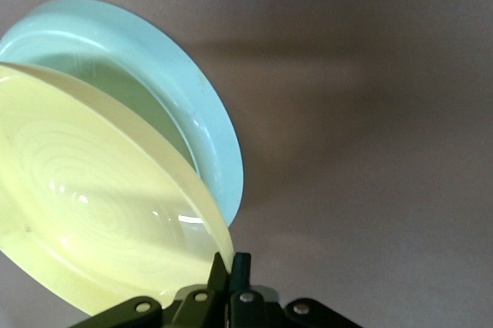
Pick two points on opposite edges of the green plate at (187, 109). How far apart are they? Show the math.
Actual span ≈ 13.8 cm
Edge pixels: (32, 13), (241, 161)
Span in the image = sqrt((241 - 32)^2 + (161 - 13)^2) = 256 px
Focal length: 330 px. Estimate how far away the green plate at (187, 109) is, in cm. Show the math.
Distance = focal length * actual span / span in the image = 330 * 13.8 / 256 = 17.8 cm
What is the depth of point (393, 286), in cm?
19.2
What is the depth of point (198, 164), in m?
0.170
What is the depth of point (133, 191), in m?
0.155
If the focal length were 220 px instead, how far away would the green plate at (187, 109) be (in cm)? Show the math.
Distance = focal length * actual span / span in the image = 220 * 13.8 / 256 = 11.9 cm
